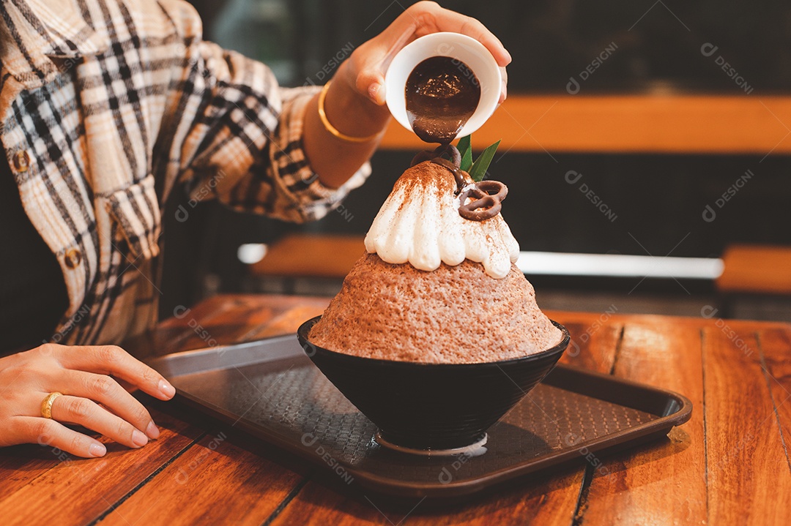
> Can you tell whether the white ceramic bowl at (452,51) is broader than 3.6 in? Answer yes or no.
No
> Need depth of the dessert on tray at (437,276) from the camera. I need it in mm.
663 mm
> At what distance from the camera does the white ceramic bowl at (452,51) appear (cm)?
67.6 cm
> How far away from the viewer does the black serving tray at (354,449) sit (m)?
0.673 m
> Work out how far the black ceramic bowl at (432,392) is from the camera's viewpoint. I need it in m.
0.632 m
